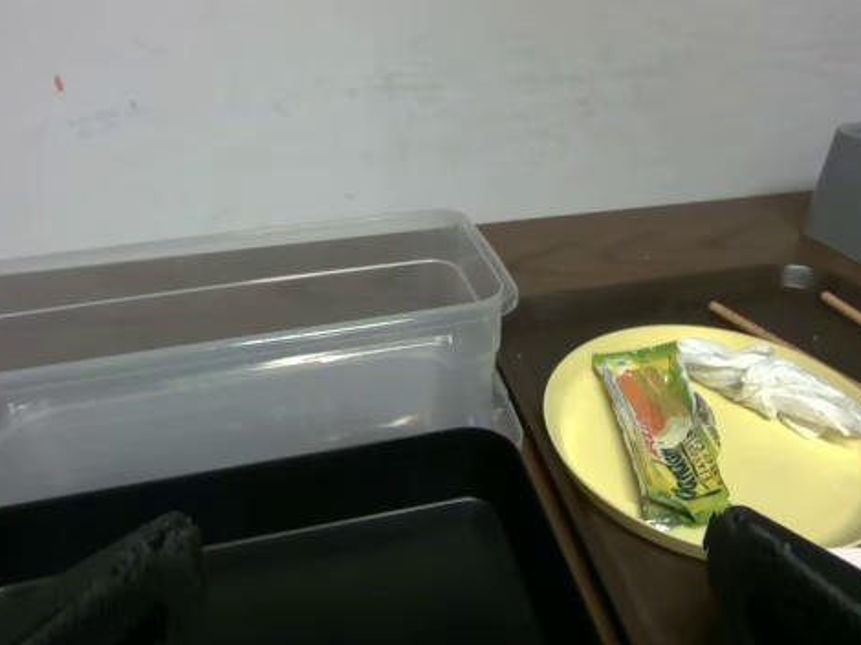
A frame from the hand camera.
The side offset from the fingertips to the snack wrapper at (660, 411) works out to 4.8 inches right.
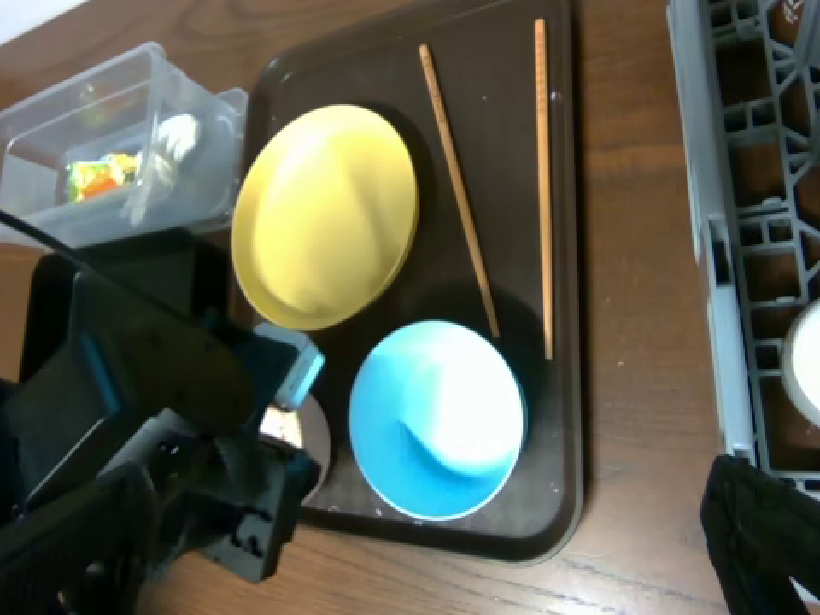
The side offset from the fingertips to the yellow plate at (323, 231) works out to 3.2 inches left.
